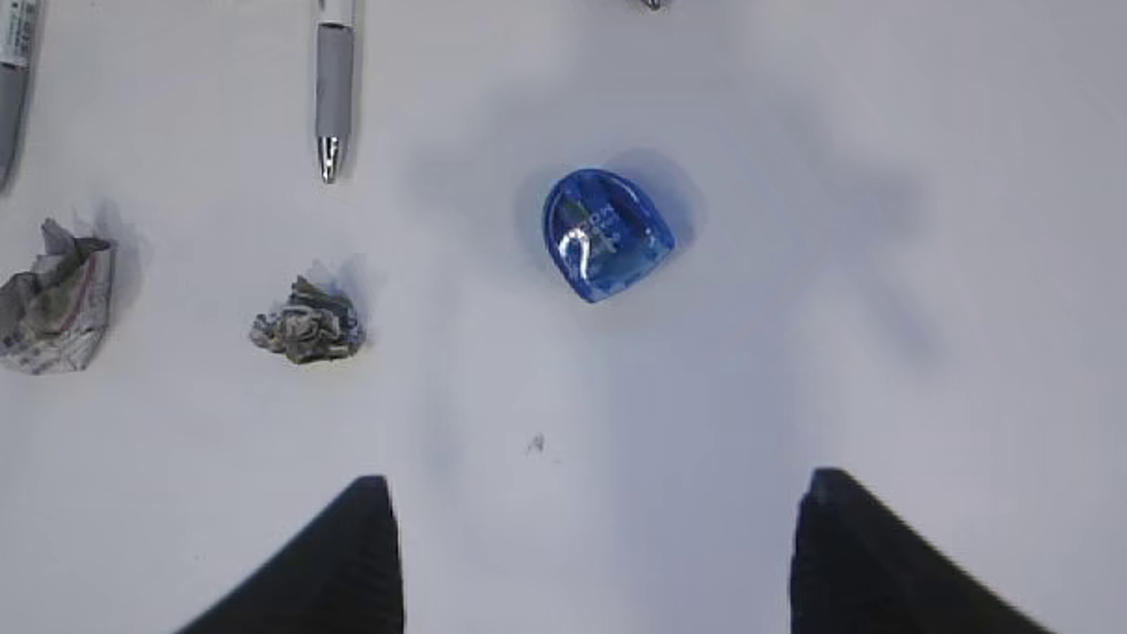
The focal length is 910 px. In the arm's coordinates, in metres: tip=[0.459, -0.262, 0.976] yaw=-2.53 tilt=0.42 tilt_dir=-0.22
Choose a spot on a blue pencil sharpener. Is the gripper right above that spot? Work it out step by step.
Blue pencil sharpener: pixel (605, 231)
Going straight down, the gripper lands at: (742, 321)
Error right in the image ≈ -0.043 m
Error up in the image ≈ 0.030 m
Image right, in the arm's axes = (cos(yaw), sin(yaw)) = (cos(-2.53), sin(-2.53)) = (-0.819, -0.574)
Image up, in the arm's axes = (-sin(yaw), cos(yaw)) = (0.574, -0.819)
Move = error right × image right + error up × image up = -0.043 × (-0.819, -0.574) + 0.030 × (0.574, -0.819) = (0.052, 0.000) m
Goal = tip + move = (0.459, -0.262) + (0.052, 0.000) = (0.511, -0.262) m
Length of the move = √(0.052² + 0.000²) = 0.052 m
Lined up (within 0.02 m)? 0.052 ≥ 0.02, so no
